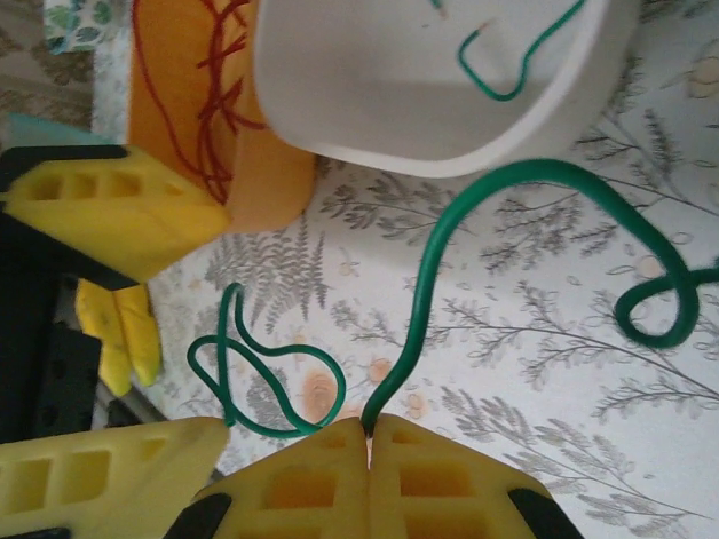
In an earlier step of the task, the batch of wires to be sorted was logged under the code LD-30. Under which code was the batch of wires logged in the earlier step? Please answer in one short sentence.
The batch of wires was logged under the code LD-30.
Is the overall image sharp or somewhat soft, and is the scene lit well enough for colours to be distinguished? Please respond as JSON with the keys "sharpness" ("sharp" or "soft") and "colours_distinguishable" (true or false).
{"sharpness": "soft", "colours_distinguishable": true}
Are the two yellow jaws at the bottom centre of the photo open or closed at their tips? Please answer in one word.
Closed
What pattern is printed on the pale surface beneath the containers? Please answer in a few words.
Grey leafy sprigs and ferns
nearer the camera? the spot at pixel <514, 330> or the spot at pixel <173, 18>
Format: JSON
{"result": "spot at pixel <514, 330>"}
